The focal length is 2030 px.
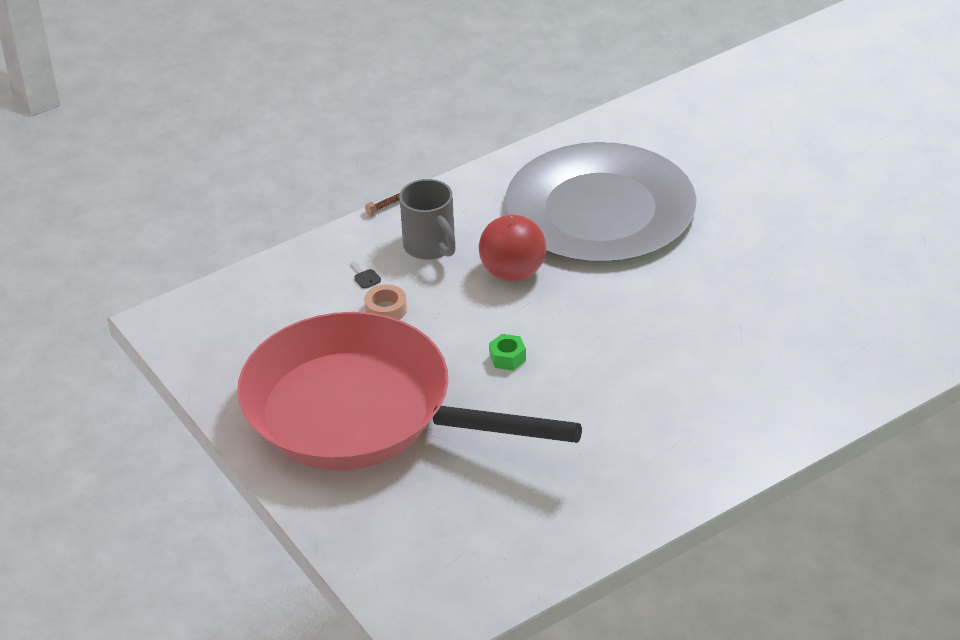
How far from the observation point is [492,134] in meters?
3.906

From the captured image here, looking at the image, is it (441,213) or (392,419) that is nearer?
(392,419)

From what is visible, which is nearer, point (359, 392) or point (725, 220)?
point (359, 392)

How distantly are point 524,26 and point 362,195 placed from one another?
63.0 centimetres

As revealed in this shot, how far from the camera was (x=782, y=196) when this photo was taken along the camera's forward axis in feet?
8.540

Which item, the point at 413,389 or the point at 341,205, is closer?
the point at 413,389

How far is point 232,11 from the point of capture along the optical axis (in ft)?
13.971

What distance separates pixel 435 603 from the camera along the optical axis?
2.115m

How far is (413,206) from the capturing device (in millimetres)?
2548

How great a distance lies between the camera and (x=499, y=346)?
2389 millimetres

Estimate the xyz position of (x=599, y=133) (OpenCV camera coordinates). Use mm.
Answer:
(160, -249, 2716)

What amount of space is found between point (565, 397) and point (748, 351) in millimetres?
228

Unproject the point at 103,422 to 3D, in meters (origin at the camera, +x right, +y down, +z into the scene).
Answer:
(-0.620, 0.169, 3.347)

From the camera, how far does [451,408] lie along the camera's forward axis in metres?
2.264

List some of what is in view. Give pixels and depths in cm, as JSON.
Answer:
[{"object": "key", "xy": [365, 277], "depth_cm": 250.5}]

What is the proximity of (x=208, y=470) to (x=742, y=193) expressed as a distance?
1.085 meters

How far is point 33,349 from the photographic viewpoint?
3.487 metres

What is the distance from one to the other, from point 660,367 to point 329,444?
0.398 m
